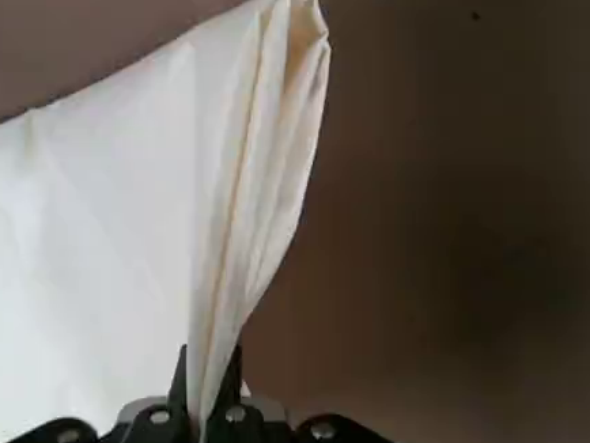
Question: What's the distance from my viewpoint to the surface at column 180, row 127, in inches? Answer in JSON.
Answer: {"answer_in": 10}

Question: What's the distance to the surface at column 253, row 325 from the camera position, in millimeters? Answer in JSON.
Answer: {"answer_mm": 299}

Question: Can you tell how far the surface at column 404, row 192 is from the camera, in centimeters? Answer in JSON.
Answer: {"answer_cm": 26}

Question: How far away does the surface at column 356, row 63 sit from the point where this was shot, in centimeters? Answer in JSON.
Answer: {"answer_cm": 25}

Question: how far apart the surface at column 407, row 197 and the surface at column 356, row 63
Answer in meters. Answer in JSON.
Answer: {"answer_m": 0.07}

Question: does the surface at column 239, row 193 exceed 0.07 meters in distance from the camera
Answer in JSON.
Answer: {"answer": true}

